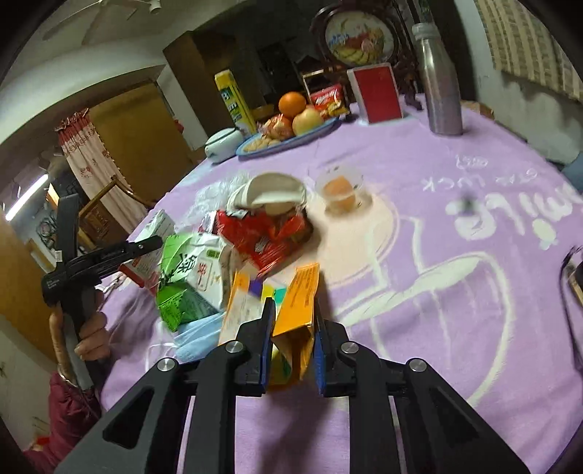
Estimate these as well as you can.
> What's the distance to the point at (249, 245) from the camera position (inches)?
8.1 inches
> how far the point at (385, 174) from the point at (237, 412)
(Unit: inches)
11.9 inches
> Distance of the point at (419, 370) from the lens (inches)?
2.4 inches
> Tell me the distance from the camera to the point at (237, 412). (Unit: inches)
4.7 inches
